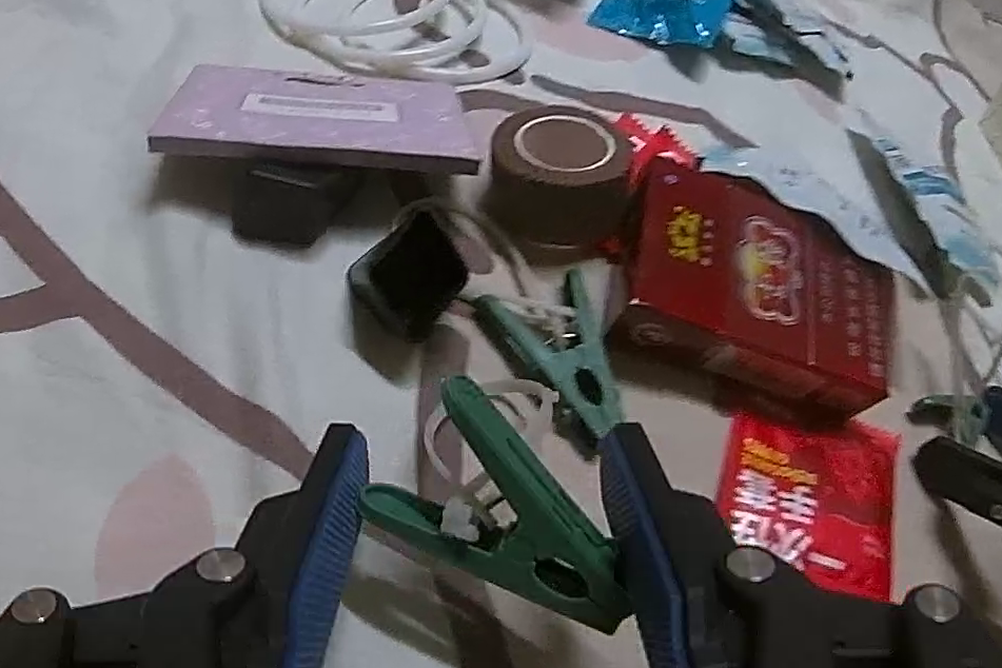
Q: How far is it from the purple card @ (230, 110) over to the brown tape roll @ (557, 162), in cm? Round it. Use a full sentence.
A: The estimated distance from the brown tape roll @ (557, 162) to the purple card @ (230, 110) is 10 centimeters.
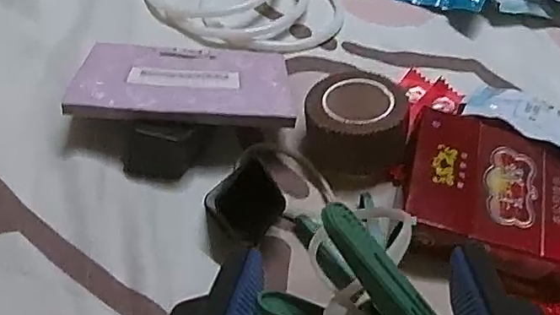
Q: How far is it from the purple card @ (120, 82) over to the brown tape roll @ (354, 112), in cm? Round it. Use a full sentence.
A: The estimated distance from the brown tape roll @ (354, 112) to the purple card @ (120, 82) is 10 centimeters.
